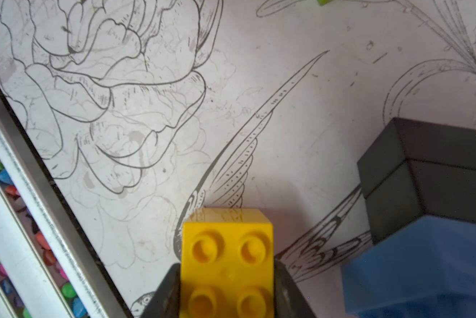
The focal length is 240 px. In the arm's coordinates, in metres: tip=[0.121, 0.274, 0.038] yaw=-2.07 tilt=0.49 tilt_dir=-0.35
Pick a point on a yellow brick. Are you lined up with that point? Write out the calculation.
Yellow brick: pixel (225, 245)
Going straight down, the gripper lands at: (227, 278)
Error right in the image ≈ 0.000 m
Error up in the image ≈ 0.016 m
Image right, in the arm's axes = (cos(yaw), sin(yaw)) = (cos(-2.07), sin(-2.07)) = (-0.479, -0.878)
Image up, in the arm's axes = (-sin(yaw), cos(yaw)) = (0.878, -0.479)
Move = error right · image right + error up · image up = 0.000 · (-0.479, -0.878) + 0.016 · (0.878, -0.479) = (0.014, -0.008) m
Goal = tip + move = (0.121, 0.274) + (0.014, -0.008) = (0.135, 0.266) m
Distance to move = √(0.014² + (-0.008)²) = 0.016 m
Lined up (within 0.02 m)? 0.016 < 0.02, so yes
